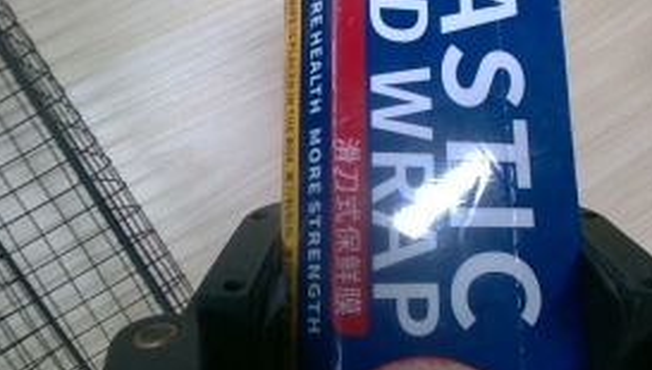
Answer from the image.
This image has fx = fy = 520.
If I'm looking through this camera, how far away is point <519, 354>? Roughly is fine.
73 millimetres.
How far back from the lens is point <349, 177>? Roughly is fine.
77 millimetres.
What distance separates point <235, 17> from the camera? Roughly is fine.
310 millimetres.
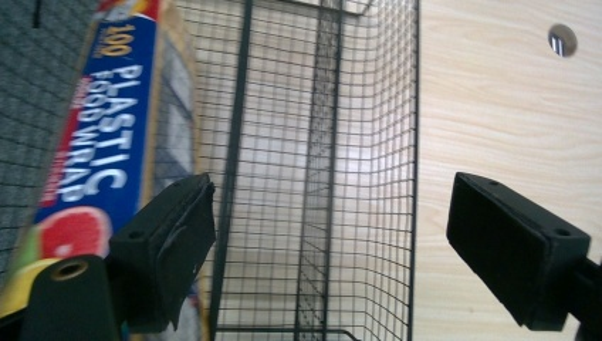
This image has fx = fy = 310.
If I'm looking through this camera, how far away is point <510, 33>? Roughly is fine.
404 millimetres.
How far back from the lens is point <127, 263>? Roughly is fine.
62 millimetres.
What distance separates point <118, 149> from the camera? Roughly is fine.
133 millimetres.
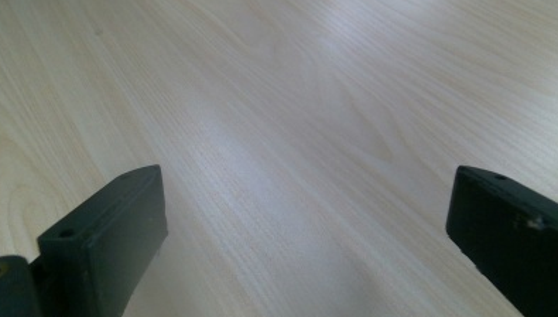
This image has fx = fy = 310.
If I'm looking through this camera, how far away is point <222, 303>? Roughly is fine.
130 millimetres.
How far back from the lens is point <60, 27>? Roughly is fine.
222 millimetres.
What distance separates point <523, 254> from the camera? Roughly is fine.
71 millimetres.
